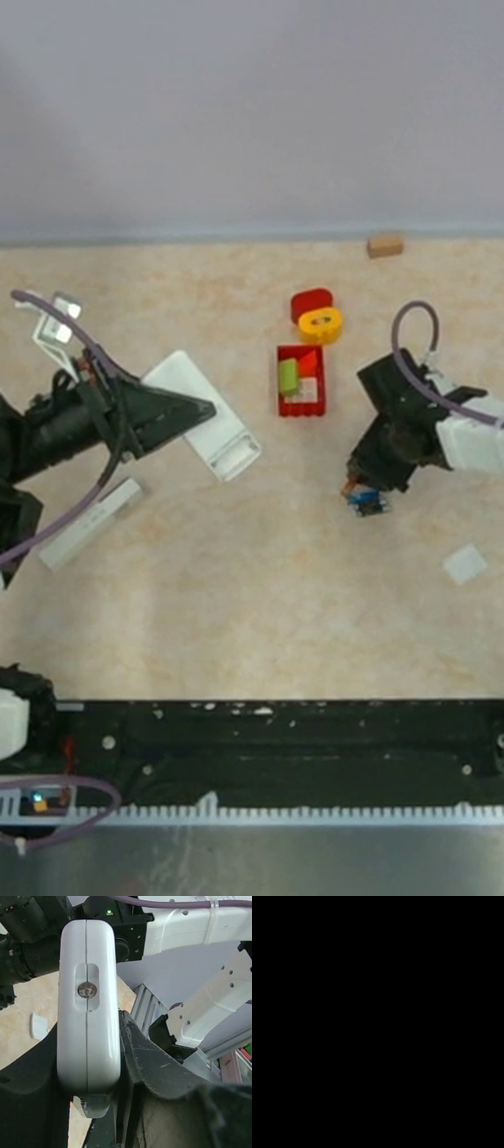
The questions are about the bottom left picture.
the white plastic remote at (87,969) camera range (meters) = 0.091
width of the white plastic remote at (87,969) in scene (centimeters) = 1.6
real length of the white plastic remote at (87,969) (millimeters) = 50
